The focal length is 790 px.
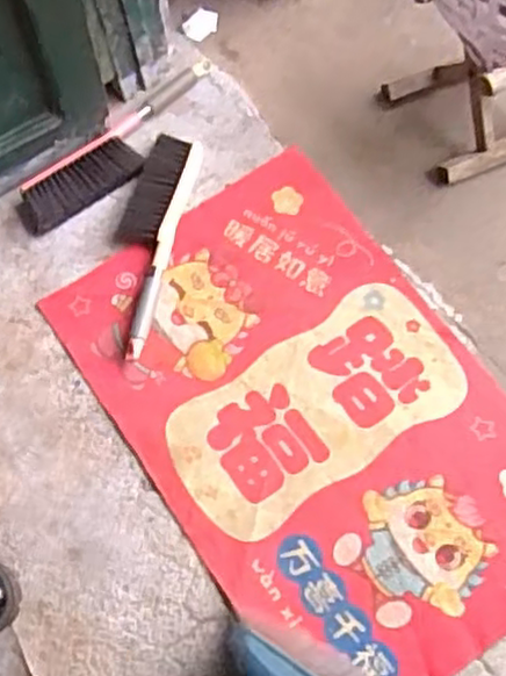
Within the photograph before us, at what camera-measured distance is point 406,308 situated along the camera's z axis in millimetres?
1232

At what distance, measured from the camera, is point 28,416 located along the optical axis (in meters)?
1.172

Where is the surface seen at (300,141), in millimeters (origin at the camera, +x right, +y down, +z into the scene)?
(78, -335, 1371)

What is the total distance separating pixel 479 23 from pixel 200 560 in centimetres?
86.7

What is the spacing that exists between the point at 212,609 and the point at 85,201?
0.675 metres

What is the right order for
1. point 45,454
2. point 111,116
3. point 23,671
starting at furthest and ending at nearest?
point 111,116 → point 45,454 → point 23,671

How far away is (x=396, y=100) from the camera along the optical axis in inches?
53.98

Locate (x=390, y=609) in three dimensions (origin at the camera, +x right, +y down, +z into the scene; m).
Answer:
(0.181, 0.361, 1.068)

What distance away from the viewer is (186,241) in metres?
1.271

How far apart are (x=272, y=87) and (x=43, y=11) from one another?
0.443 m

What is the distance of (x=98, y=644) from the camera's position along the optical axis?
3.458ft

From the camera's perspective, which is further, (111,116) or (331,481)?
(111,116)

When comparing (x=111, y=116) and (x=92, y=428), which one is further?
(x=111, y=116)

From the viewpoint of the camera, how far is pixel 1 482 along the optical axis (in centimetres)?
113.4

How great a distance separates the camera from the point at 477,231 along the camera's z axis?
1.285 metres

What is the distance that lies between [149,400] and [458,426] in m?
0.451

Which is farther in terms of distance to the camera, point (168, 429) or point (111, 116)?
point (111, 116)

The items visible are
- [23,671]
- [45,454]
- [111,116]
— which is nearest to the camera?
[23,671]

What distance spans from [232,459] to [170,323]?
233 millimetres

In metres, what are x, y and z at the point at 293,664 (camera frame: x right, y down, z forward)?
(0.045, 0.382, 0.928)

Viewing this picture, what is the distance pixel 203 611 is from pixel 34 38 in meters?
0.835

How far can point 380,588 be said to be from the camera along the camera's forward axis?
1.081 meters

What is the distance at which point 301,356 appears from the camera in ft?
3.921
